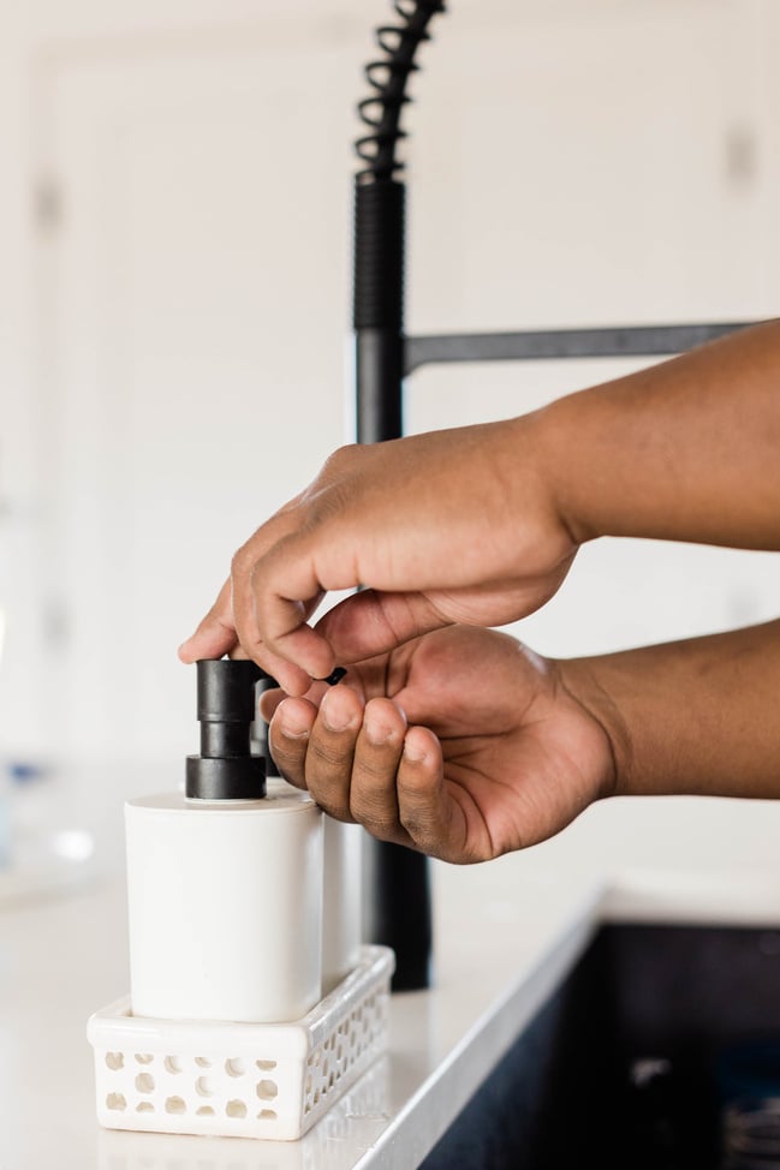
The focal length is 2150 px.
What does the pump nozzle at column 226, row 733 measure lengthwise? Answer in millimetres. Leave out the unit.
59
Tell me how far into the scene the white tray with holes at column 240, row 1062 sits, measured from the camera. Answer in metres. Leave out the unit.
0.87
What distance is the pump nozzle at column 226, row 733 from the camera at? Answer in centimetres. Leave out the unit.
91
